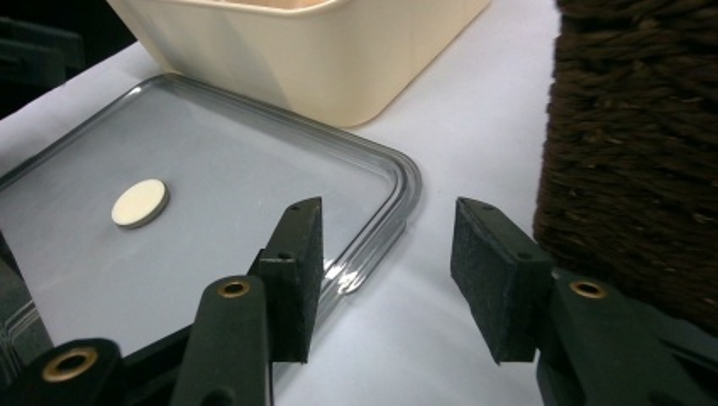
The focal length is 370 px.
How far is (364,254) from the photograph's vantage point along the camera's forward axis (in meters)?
0.165

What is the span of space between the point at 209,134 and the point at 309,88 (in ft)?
0.308

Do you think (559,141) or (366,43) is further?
(366,43)

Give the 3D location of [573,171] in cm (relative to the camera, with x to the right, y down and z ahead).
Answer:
(6.2, -0.9, 10.5)

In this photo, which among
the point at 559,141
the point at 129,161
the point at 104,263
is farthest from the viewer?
the point at 129,161

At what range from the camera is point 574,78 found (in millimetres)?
84

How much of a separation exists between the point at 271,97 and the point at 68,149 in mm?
188

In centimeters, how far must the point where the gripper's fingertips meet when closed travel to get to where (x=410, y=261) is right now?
5.1

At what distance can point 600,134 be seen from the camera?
0.092 m

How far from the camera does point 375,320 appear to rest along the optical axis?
0.145m

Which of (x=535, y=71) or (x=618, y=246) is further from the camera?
(x=535, y=71)

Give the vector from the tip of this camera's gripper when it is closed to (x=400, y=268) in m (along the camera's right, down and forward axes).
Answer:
(0.009, 0.021, 0.045)

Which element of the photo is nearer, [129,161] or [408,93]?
[408,93]

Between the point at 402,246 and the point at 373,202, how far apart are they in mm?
31

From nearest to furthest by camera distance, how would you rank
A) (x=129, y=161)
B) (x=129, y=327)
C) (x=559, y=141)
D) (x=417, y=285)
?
(x=559, y=141) → (x=417, y=285) → (x=129, y=327) → (x=129, y=161)

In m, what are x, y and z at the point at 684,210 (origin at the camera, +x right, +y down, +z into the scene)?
(0.083, 0.002, 0.093)

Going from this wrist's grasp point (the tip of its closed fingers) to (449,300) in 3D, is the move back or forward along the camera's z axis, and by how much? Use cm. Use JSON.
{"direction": "forward", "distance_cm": 3.1}

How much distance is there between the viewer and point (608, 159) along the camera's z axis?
3.76 inches

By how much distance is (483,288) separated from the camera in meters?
0.081

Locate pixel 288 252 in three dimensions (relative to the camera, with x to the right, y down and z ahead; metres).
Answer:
(-0.014, 0.010, 0.074)

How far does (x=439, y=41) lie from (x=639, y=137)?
0.589 ft

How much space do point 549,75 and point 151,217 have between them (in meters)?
0.247

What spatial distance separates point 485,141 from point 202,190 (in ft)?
0.544

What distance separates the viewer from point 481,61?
23.7cm

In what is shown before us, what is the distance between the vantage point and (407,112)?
22.2cm

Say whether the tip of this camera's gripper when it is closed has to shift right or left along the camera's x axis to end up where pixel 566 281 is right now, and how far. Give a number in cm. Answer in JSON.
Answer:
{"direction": "right", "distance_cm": 3.1}

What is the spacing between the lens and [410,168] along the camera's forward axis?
0.626 ft
